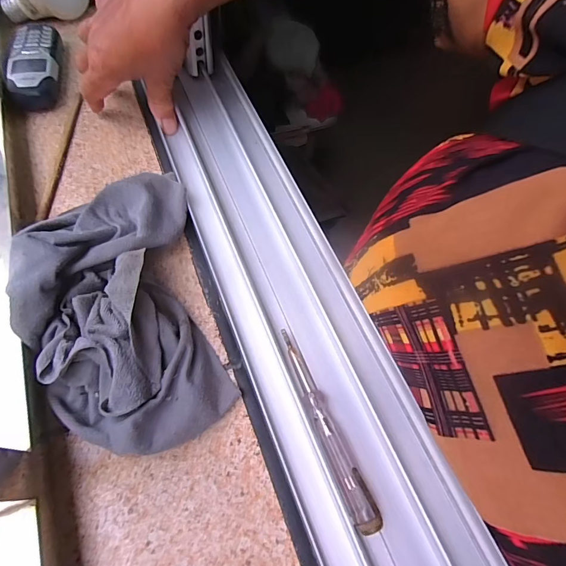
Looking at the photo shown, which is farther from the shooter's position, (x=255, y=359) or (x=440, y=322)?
(x=255, y=359)

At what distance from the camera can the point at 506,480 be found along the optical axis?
0.158 metres

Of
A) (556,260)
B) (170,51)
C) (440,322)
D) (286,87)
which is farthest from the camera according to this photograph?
(286,87)

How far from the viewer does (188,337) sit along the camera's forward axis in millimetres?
245

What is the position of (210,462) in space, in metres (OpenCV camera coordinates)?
(-0.046, 0.113, 0.229)

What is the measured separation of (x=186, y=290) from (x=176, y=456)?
0.383 ft

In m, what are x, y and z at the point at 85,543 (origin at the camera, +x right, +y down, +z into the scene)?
(-0.114, 0.151, 0.209)

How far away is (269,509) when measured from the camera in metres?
0.219

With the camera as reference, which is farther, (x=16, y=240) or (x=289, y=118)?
(x=289, y=118)

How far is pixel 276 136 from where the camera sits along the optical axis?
3.233ft

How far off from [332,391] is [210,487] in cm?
9.5

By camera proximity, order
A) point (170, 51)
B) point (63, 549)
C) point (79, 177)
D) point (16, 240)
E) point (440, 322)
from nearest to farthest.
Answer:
point (440, 322), point (63, 549), point (16, 240), point (170, 51), point (79, 177)

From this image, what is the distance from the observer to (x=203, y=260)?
0.952 feet

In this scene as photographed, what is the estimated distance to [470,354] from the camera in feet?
0.538

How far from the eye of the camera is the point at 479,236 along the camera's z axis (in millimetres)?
155

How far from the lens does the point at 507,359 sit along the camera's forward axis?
15.4 cm

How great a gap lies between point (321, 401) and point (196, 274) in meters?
0.138

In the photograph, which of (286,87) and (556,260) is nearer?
(556,260)

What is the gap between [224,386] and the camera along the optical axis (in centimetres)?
24.7

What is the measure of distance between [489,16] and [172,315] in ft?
0.858

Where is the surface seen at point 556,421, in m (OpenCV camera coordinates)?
(0.107, 0.054, 0.145)

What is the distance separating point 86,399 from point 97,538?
0.263 feet
